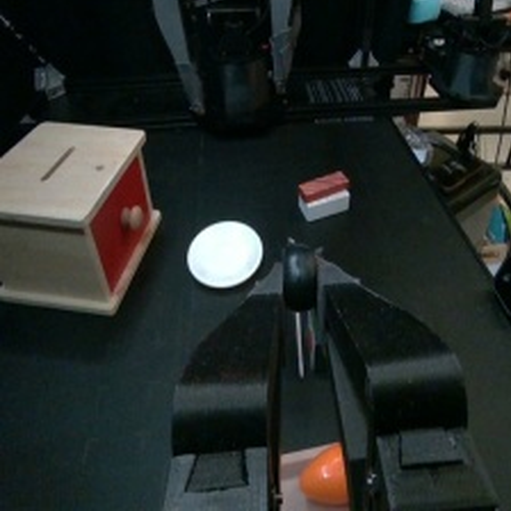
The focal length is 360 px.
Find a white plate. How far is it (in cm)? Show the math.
Pixel: (224, 254)
Edges: (188, 254), (261, 254)
Span in the image = 261 - 188 = 73 px
Actual span ≈ 9.6 cm
Distance from the camera = focal length · actual span / span in the image = 360 · 9.6 / 73 = 47.3 cm
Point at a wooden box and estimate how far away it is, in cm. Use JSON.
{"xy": [78, 217], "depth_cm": 34.8}
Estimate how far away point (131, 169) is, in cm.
43.7
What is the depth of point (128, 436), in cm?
32.7
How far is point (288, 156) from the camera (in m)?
0.644
